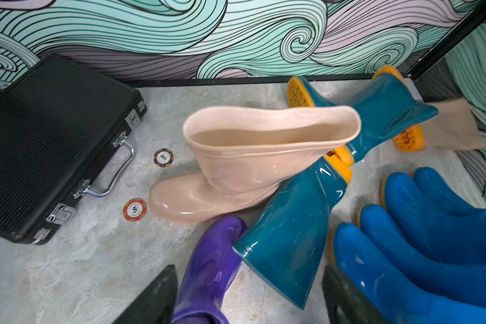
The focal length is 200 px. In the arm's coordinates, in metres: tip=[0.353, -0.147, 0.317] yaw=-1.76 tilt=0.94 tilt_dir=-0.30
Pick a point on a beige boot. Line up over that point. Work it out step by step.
Beige boot: at (225, 133)
Spot straight below the gripper: (225, 264)
Error right in the picture ~ -0.016 m
Error up in the picture ~ 0.109 m
Picture right, in the arm's axes = (cos(yaw), sin(yaw)) = (cos(-1.76), sin(-1.76)) = (-0.188, -0.982)
Picture up, in the arm's axes = (-sin(yaw), cos(yaw)) = (0.982, -0.188)
Move = error right * picture right + error up * picture up = -0.016 * (-0.188, -0.982) + 0.109 * (0.982, -0.188) = (0.110, -0.005) m
Target = tip + move = (0.353, -0.147) + (0.110, -0.005) = (0.463, -0.152) m
Length of the move = sqrt(0.110**2 + (-0.005)**2) = 0.110 m
Lined up before moving (within 0.02 m)? 0.110 >= 0.02, so no
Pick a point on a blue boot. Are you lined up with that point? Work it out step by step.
Blue boot: at (415, 309)
Spot straight below the gripper: (225, 264)
Error right in the picture ~ 0.284 m
Error up in the picture ~ -0.057 m
Picture right, in the arm's axes = (cos(yaw), sin(yaw)) = (cos(-1.76), sin(-1.76)) = (-0.188, -0.982)
Picture up, in the arm's axes = (-sin(yaw), cos(yaw)) = (0.982, -0.188)
Move = error right * picture right + error up * picture up = 0.284 * (-0.188, -0.982) + (-0.057) * (0.982, -0.188) = (-0.109, -0.268) m
Target = tip + move = (0.353, -0.147) + (-0.109, -0.268) = (0.244, -0.415) m
Length of the move = sqrt((-0.109)**2 + (-0.268)**2) = 0.289 m
Lined up (within 0.02 m)? 0.289 >= 0.02, so no
